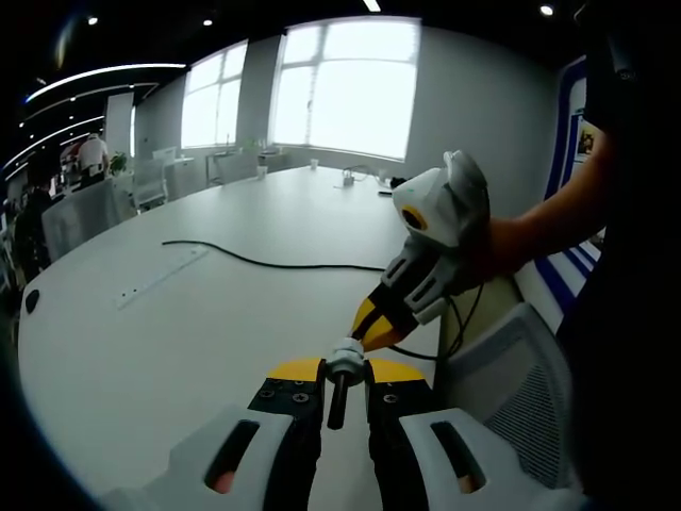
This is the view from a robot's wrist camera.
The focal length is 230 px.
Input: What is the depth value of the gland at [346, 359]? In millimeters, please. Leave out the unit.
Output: 109
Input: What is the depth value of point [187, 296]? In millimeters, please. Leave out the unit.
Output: 372
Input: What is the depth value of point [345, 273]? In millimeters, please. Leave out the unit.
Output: 521
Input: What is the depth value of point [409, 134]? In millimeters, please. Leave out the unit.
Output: 1976
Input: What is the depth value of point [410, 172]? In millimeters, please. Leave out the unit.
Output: 2155
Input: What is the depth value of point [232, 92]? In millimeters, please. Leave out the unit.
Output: 2551
